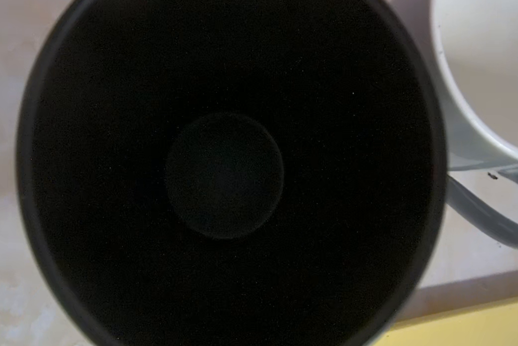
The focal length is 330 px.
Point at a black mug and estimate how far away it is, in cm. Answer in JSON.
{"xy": [232, 150], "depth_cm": 14.5}
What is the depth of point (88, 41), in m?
0.074
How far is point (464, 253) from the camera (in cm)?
20.8
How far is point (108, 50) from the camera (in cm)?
8.1
